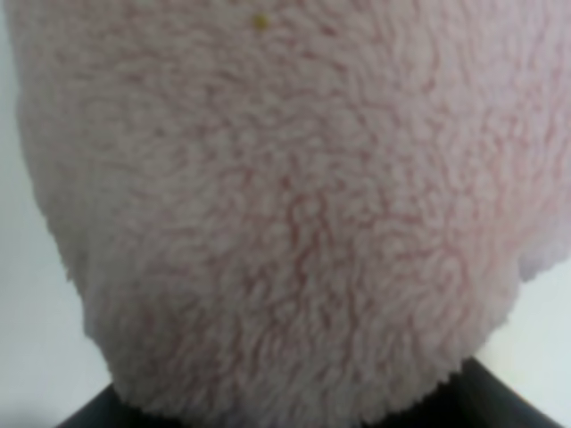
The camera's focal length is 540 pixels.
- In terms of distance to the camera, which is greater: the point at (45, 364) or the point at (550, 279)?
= point at (550, 279)
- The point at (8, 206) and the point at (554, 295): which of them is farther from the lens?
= point at (554, 295)
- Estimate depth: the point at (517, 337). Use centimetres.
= 26.3
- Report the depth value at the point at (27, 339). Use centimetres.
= 20.6
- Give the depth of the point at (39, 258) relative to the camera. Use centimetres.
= 20.5
